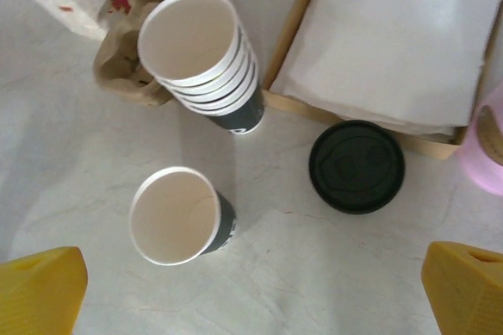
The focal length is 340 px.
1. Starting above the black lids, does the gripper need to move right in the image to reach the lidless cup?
no
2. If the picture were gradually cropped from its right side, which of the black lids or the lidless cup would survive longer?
the lidless cup
